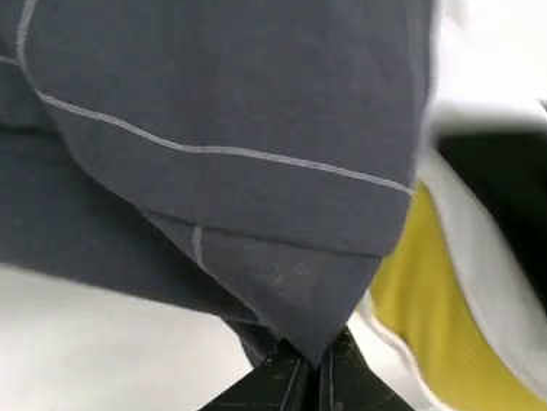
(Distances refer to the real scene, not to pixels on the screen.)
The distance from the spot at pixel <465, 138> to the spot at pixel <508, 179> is 17 mm.
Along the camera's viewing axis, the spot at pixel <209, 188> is 137 mm out.
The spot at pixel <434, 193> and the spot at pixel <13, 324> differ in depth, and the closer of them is the spot at pixel <434, 193>.
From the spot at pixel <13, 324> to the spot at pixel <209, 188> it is 211 mm.
